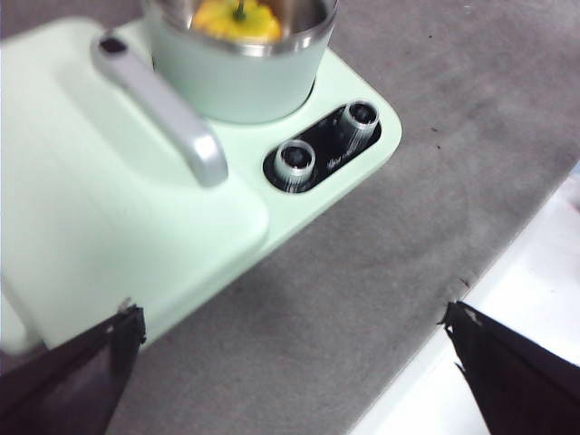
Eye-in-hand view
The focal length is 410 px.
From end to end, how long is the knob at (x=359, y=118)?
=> 5 centimeters.
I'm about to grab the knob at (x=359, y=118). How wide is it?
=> 3 centimeters.
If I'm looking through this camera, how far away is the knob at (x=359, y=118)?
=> 38 centimeters.
